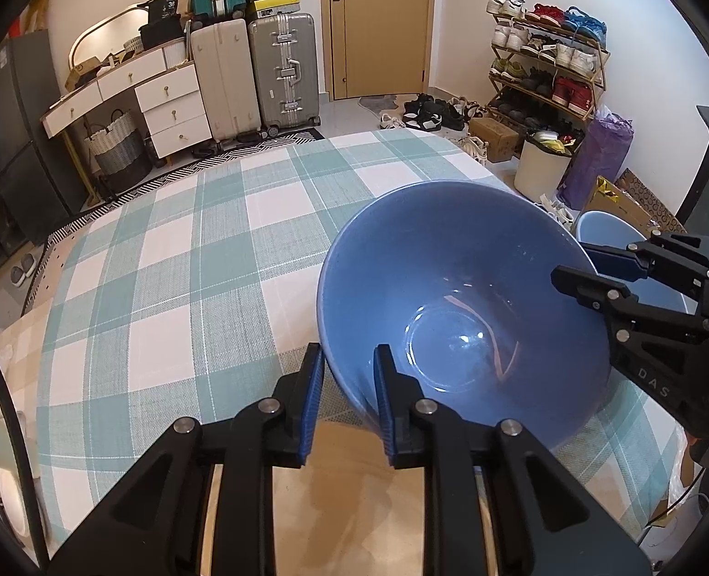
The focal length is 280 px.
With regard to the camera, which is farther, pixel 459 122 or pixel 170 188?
pixel 459 122

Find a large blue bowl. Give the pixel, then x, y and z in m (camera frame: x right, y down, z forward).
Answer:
(449,285), at (0.078, -0.002, 0.220)

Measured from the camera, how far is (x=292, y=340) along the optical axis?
0.26m

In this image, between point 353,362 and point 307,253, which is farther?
point 307,253

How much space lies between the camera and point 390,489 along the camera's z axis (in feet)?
0.54

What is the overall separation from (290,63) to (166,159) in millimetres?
1131

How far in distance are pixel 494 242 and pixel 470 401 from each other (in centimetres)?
12.2

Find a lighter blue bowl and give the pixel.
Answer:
[605,225]

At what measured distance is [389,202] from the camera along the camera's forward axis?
0.18 m

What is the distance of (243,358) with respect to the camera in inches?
9.59

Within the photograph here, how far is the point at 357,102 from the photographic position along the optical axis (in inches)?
85.01

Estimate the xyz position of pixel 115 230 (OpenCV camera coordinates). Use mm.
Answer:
(-429, -100, 360)

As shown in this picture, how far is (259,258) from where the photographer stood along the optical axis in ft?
1.04

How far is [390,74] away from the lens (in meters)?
2.19

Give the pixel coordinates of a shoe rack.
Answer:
(546, 65)

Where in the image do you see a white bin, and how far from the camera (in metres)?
(541, 166), 1.134 metres

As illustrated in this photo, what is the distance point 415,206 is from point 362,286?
0.07 metres

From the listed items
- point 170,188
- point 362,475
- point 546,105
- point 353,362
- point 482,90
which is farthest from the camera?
point 482,90

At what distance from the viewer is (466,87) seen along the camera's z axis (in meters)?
1.99

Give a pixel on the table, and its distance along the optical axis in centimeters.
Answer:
[184, 248], 32.8 centimeters

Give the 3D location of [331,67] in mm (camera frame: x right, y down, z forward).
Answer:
(-198, -2000, 1966)

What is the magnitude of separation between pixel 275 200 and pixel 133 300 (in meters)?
0.24
